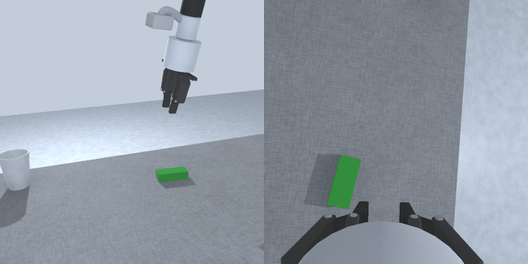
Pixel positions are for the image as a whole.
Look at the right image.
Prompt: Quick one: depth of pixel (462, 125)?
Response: About 1.177 m.

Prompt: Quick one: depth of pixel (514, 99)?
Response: About 1.305 m.

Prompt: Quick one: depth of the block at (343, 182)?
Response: About 0.285 m.

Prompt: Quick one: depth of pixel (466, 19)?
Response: About 0.396 m.

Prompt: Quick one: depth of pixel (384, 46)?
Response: About 0.342 m.

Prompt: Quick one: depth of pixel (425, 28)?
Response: About 0.368 m.

